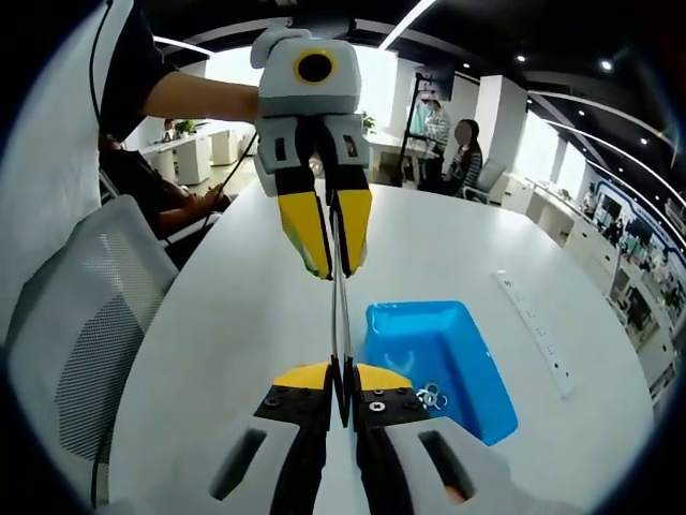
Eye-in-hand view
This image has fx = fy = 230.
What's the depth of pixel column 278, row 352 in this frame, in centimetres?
22.3 centimetres
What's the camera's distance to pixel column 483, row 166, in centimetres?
182.3 centimetres
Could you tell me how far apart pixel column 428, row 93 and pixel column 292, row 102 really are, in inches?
75.7 inches
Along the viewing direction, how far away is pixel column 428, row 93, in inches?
54.5 inches
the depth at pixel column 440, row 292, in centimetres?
33.1 centimetres
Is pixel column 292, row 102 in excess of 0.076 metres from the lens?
Yes
